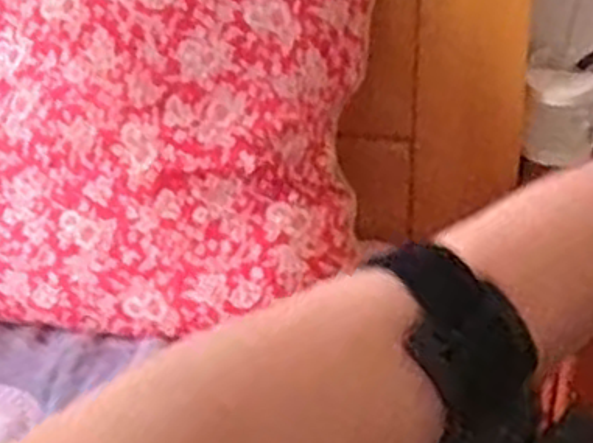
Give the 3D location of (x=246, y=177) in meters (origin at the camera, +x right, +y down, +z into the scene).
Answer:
(-0.048, -0.042, 0.992)

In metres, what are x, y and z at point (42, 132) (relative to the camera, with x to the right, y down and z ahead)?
(-0.250, -0.088, 1.013)

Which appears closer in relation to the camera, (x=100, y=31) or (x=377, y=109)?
(x=100, y=31)

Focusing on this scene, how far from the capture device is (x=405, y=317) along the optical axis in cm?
29.9

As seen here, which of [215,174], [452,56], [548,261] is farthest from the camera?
[452,56]

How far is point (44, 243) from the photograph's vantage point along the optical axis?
1045mm

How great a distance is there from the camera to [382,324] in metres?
0.292

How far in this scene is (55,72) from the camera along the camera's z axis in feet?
3.332

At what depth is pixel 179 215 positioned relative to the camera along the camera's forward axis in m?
0.995

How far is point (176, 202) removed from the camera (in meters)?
0.994

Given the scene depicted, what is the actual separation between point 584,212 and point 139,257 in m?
0.711

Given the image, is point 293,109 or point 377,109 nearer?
point 293,109

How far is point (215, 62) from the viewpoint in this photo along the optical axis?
1001 mm

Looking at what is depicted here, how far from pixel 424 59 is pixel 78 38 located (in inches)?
14.56

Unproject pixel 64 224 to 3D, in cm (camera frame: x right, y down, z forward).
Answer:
(-23.2, 0.3, 102.8)

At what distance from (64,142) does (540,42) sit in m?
0.550

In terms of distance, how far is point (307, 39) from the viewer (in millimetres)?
1008

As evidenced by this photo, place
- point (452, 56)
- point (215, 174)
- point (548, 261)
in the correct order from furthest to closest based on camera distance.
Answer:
1. point (452, 56)
2. point (215, 174)
3. point (548, 261)

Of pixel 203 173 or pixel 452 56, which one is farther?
pixel 452 56

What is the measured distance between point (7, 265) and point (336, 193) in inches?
13.79

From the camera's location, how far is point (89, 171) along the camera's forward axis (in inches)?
39.98

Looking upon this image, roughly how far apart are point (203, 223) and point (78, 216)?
13.0 cm

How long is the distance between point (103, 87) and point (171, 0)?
0.358 feet
